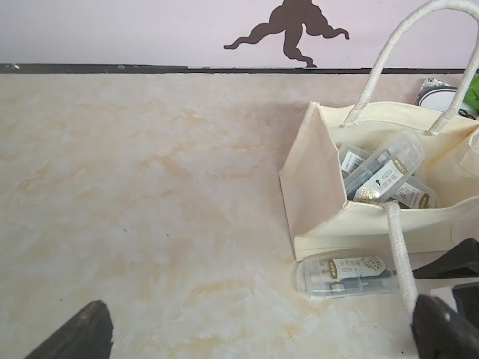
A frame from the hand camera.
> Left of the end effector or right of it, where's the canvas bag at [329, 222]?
For the canvas bag at [329, 222], it's right.
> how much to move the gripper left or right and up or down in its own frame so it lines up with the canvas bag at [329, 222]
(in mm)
You'd move 73 millimetres to the right and 130 millimetres down.
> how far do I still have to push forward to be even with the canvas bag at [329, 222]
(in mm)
195 millimetres ahead.
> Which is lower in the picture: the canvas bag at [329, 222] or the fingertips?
In the picture, the fingertips appear lower than the canvas bag at [329, 222].
